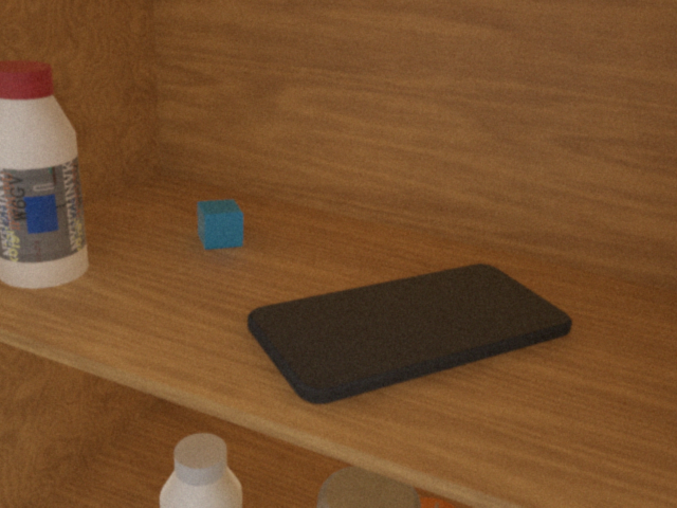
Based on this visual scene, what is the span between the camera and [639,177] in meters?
0.40

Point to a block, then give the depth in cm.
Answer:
(220, 224), 41.5 cm

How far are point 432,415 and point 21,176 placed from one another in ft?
0.75

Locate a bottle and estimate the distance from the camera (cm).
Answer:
(31, 178), 33.9 cm

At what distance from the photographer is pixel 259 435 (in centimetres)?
57.9

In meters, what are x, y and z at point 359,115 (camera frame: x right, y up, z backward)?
(0.014, 0.092, -0.454)

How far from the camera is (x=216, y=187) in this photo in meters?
0.52

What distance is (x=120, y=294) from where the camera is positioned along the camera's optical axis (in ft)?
1.19

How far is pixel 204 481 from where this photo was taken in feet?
1.28

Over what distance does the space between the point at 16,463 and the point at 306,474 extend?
20.9 cm

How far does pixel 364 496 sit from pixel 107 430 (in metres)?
0.29

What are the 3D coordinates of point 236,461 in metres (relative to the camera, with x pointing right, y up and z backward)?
(-0.082, -0.167, -0.548)

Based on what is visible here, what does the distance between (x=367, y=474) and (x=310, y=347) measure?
0.09 m

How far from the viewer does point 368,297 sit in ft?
1.19

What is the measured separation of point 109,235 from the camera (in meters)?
0.43

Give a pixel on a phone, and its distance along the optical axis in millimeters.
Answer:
(401,330), 335 millimeters

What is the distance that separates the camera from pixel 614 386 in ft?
1.04
